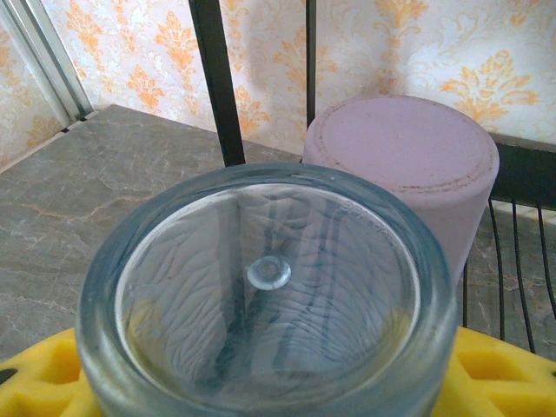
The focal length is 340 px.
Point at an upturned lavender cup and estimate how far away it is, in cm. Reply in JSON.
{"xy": [408, 166], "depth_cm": 9.9}
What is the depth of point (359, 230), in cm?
7.6
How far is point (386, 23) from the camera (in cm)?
24.1
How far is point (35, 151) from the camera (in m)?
0.39
